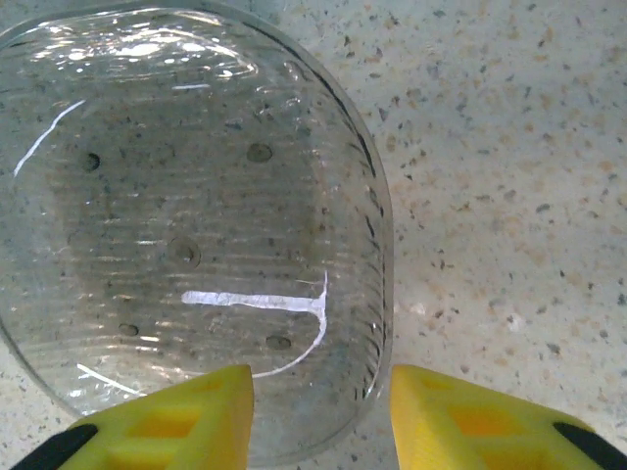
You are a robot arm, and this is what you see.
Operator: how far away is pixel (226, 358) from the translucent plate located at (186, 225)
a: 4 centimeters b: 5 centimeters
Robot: b
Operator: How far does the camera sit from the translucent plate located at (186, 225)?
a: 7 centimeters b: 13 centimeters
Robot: b
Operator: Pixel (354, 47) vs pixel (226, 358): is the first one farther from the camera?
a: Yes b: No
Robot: b
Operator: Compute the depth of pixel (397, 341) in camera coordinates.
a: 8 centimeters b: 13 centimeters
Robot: b
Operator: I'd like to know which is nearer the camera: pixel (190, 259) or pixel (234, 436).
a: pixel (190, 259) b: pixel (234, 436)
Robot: b
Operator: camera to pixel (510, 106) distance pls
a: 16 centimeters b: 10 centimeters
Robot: b
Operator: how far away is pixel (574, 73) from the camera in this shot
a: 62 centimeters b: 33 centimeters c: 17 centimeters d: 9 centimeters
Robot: d
